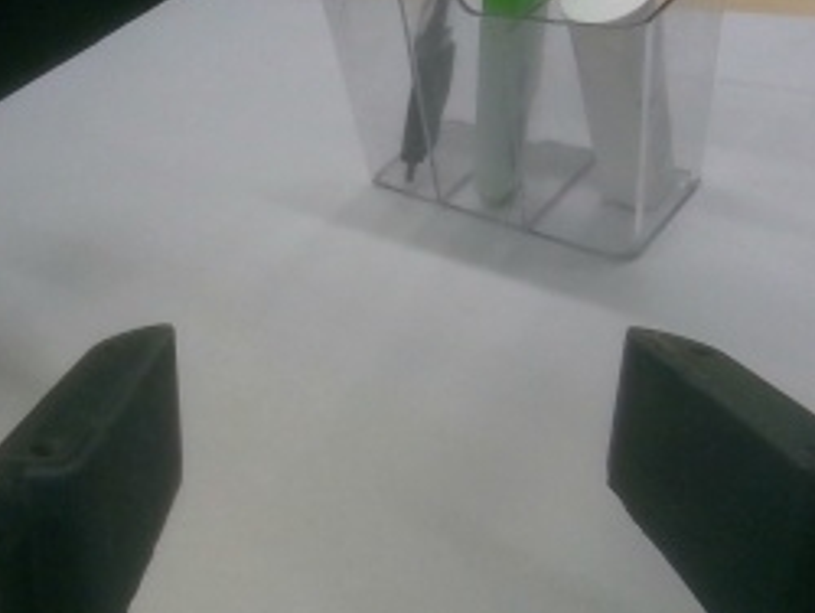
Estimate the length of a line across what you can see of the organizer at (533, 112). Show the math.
Physical size ≈ 13.1 cm
Opposite edges: (350, 94), (709, 94)
Apparent size = 709 - 350 = 359 px
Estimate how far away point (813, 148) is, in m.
0.269
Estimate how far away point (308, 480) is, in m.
0.220
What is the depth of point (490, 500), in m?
0.199
